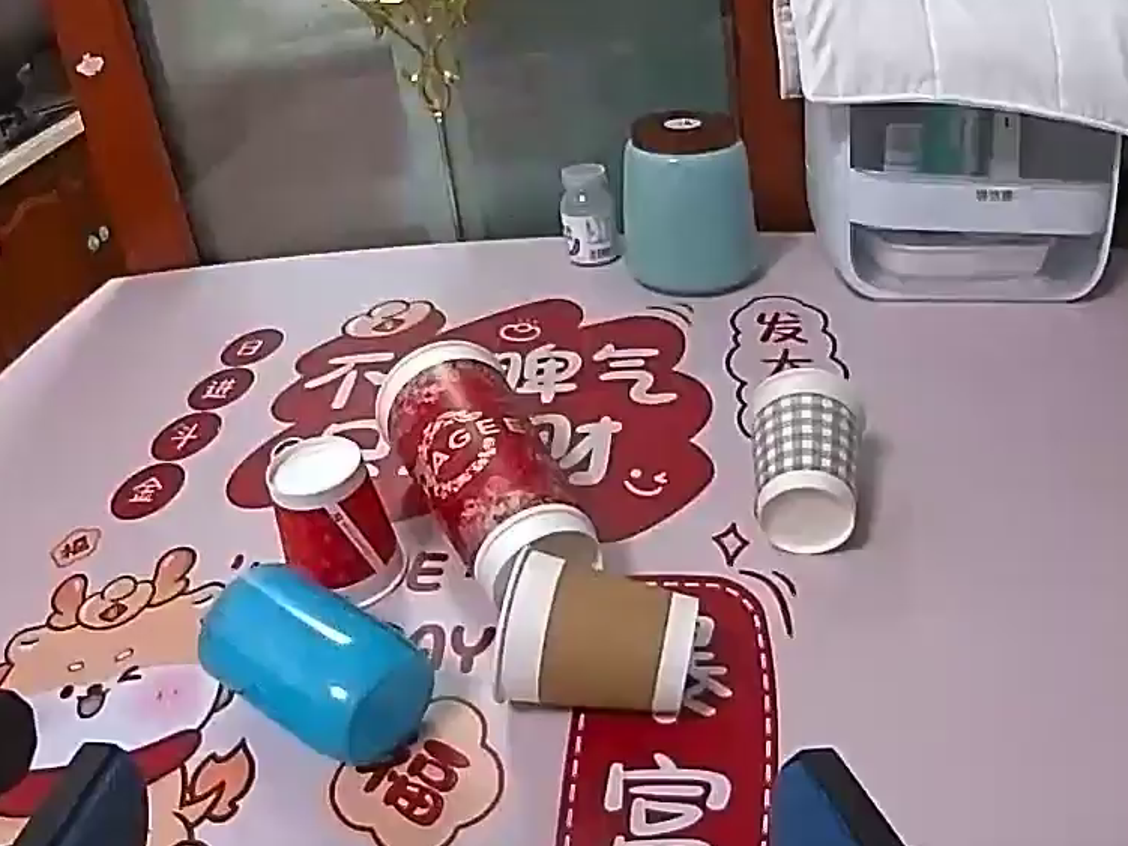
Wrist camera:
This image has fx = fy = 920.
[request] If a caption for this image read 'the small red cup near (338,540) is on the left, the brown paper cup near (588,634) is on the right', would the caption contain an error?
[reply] No
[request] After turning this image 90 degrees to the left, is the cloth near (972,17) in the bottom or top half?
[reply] Top
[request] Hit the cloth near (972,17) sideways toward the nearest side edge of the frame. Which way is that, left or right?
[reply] Right
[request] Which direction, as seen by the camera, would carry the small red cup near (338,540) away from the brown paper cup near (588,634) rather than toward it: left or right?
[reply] Left
